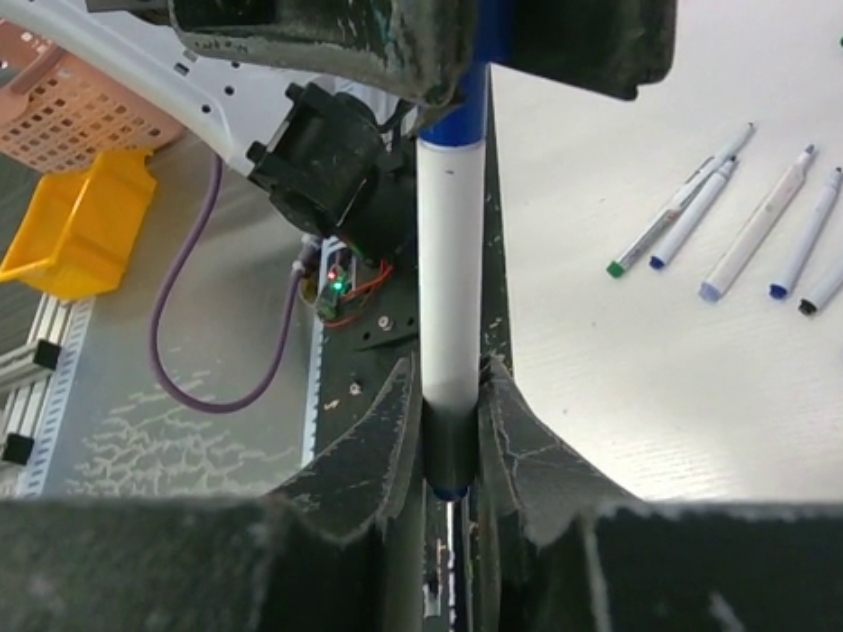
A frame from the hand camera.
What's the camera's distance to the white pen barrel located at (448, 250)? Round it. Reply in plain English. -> About 0.10m from the camera.
